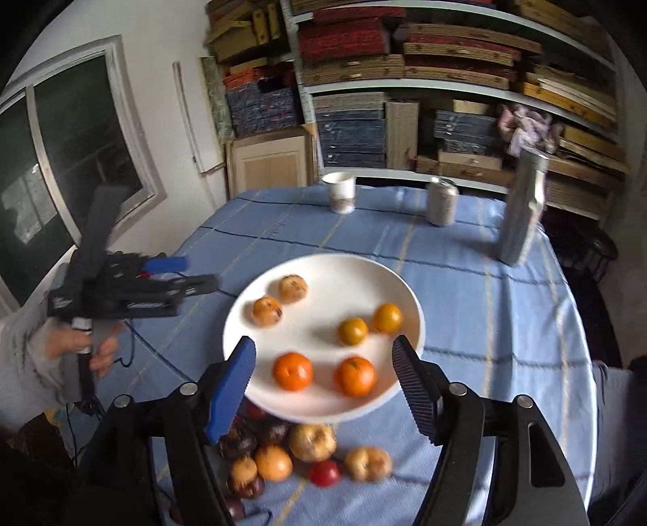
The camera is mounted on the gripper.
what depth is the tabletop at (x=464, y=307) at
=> Roughly 12.7 inches.
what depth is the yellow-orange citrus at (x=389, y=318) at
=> Roughly 11.3 inches.
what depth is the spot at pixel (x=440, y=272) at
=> Roughly 15.0 inches.
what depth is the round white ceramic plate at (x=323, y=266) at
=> Roughly 15.5 inches.
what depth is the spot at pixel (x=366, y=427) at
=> Roughly 9.1 inches.
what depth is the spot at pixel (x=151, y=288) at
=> Roughly 6.2 inches.
